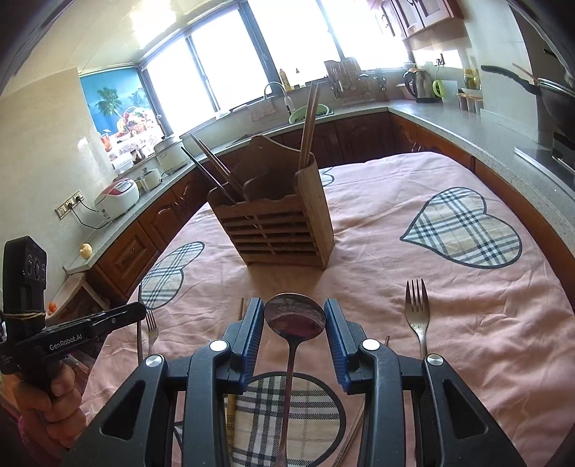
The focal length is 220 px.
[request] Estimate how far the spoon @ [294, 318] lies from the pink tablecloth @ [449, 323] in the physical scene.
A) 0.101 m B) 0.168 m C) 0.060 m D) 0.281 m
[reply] B
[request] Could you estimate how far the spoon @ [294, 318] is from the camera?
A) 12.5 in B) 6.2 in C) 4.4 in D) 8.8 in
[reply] C
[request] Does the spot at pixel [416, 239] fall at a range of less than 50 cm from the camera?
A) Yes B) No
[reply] A
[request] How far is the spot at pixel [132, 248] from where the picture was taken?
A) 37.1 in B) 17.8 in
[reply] A
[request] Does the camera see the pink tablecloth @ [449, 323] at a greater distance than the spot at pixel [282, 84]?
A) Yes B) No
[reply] B
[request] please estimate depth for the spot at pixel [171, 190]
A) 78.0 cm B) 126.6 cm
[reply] B
